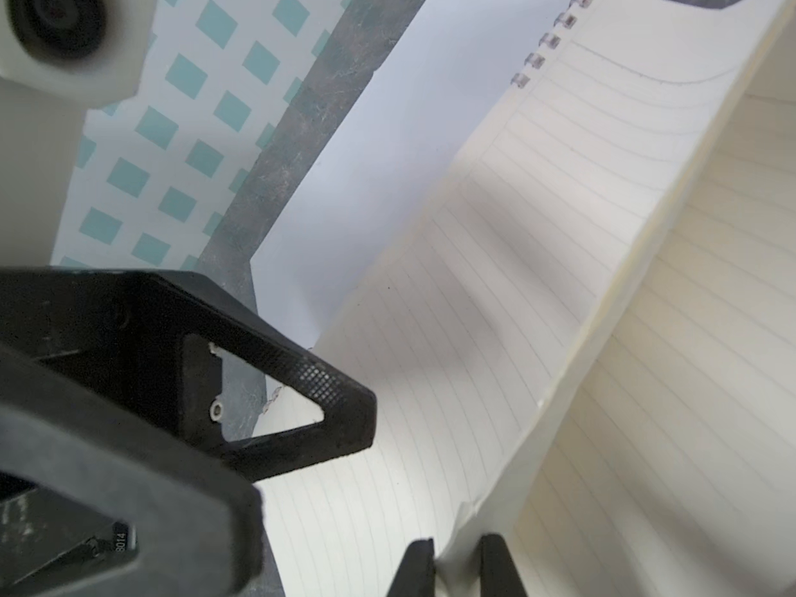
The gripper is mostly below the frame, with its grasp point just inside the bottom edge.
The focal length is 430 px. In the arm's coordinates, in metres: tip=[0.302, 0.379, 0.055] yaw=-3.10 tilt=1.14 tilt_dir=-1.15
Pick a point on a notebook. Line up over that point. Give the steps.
Notebook: pixel (708, 332)
Where the gripper would land: (459, 576)
Gap right in the image ~ 0.057 m
Gap up in the image ~ 0.055 m
Image right, in the arm's axes = (cos(yaw), sin(yaw)) = (cos(-3.10), sin(-3.10)) = (-0.999, -0.042)
Image up, in the arm's axes = (-sin(yaw), cos(yaw)) = (0.042, -0.999)
Move = gap right * image right + gap up * image up = 0.057 * (-0.999, -0.042) + 0.055 * (0.042, -0.999) = (-0.055, -0.057) m
New position = tip + move = (0.302, 0.379) + (-0.055, -0.057) = (0.247, 0.322) m
Length of the move = sqrt((-0.055)**2 + (-0.057)**2) = 0.079 m
Lined up to begin with (within 0.02 m)? 0.079 >= 0.02, so no
